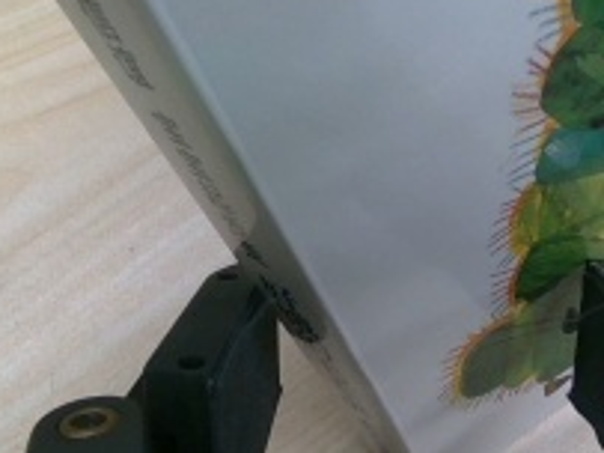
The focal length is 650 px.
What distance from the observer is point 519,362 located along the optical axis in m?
0.098

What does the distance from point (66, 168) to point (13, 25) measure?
4.9 centimetres

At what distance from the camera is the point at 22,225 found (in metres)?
0.158

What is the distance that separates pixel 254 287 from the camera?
8.8 centimetres

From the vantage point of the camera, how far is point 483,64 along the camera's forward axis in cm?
6.4

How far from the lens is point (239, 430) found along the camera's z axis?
0.258 feet

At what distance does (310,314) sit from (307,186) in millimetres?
21

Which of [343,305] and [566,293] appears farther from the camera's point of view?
[566,293]

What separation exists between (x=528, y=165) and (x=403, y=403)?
0.122ft

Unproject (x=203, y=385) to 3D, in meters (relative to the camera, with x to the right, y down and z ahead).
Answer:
(-0.010, 0.017, 0.070)

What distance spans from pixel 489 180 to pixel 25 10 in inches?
6.32

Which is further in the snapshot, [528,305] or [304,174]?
[528,305]

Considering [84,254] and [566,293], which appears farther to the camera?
[84,254]

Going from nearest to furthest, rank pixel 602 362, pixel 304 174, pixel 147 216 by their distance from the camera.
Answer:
pixel 304 174 < pixel 602 362 < pixel 147 216

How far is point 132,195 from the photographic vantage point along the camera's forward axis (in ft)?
0.540

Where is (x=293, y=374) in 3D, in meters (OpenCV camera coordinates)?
(-0.002, 0.033, 0.144)

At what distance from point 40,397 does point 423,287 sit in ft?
0.317

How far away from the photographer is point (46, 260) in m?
0.154

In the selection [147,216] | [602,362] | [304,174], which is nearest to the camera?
[304,174]

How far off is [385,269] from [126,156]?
112 mm

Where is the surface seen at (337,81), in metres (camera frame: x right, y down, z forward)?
(0.003, -0.013, 0.058)

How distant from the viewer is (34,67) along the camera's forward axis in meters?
0.181

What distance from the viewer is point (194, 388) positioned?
70 mm
